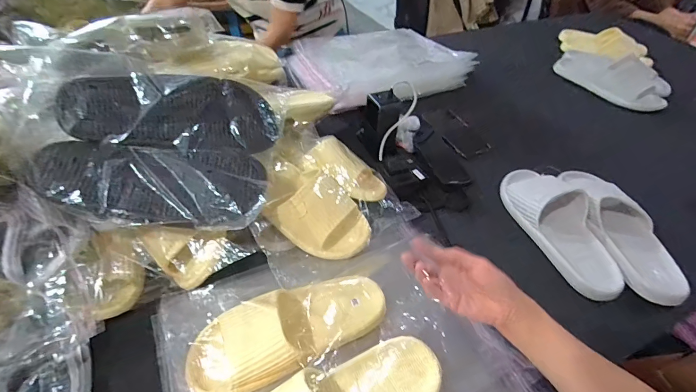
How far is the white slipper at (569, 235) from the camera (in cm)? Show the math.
Edges: (513, 171), (619, 295)
Actual span across the line of sight ≈ 27.0 cm
Span in pixels = √((619 − 513)² + (295 − 171)²) = 163 px
Focal length ≈ 350 px
Distance from the camera = focal length × actual span / span in pixels = 350 × 27.0 / 163 = 58.0 cm
